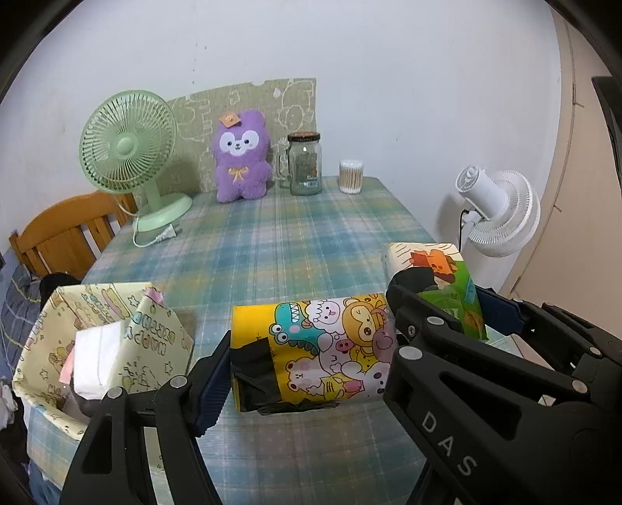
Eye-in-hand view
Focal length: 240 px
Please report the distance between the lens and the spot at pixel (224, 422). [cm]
17.8
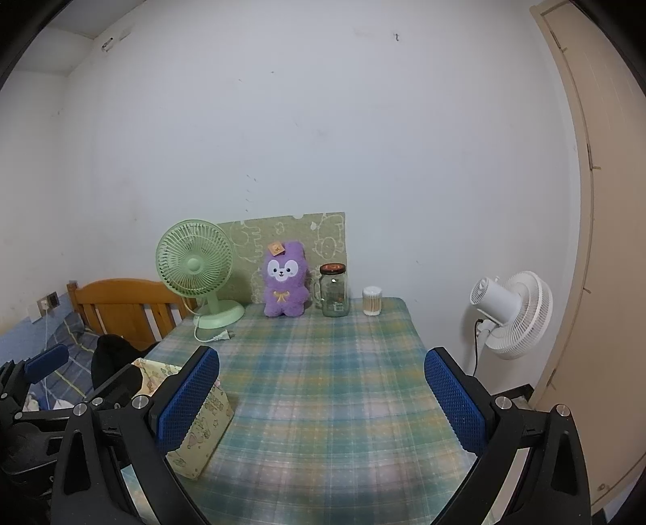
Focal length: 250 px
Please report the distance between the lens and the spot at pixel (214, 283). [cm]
62.7
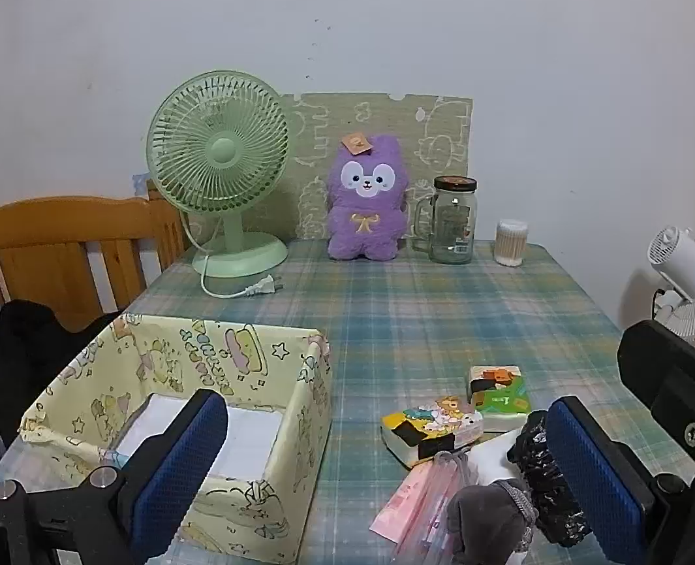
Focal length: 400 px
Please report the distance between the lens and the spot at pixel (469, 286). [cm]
58.9
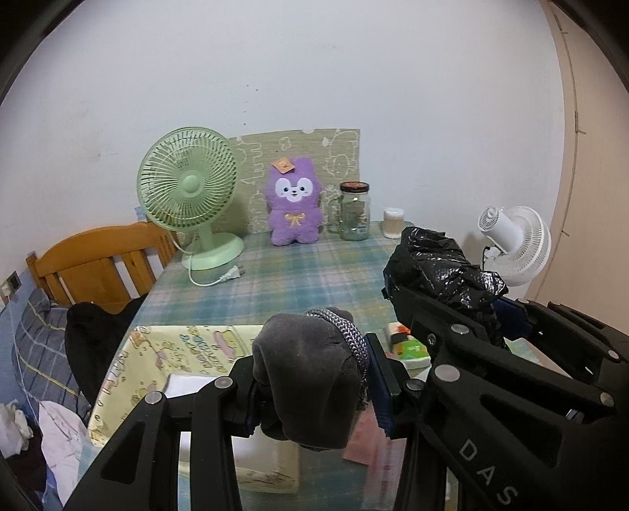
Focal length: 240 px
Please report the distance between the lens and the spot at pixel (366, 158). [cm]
60.8
